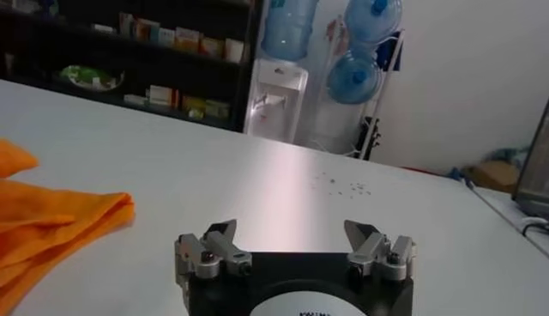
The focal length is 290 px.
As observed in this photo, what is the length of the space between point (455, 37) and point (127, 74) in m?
2.083

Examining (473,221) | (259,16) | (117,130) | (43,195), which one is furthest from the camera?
(259,16)

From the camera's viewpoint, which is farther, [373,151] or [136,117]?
[373,151]

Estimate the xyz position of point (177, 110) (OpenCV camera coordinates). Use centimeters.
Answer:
(-64.0, -32.6, 182.0)

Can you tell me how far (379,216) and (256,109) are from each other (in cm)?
121.9

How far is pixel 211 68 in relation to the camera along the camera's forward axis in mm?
1825

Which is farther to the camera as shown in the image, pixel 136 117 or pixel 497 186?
pixel 497 186

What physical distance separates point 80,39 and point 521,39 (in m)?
2.717

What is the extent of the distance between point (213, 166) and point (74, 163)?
0.687 ft

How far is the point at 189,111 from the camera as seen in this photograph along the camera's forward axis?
5.922 ft

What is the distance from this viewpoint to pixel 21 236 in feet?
0.880

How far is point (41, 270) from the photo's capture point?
0.836ft

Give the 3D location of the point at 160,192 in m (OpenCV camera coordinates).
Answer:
(-0.167, 0.045, 0.404)

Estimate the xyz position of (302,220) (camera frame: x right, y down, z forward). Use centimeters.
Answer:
(3.6, 8.5, 41.2)

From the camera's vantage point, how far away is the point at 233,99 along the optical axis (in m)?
1.887

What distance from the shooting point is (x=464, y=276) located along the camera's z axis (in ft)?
1.216

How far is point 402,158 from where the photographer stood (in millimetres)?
2002

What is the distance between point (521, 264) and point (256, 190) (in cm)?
41.4

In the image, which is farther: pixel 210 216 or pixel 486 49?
pixel 486 49

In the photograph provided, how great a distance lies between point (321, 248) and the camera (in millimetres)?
365

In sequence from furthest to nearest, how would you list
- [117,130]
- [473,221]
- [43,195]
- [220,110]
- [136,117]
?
1. [220,110]
2. [136,117]
3. [117,130]
4. [473,221]
5. [43,195]

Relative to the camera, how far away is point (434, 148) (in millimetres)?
1957

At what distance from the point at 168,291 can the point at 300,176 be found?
1.062ft
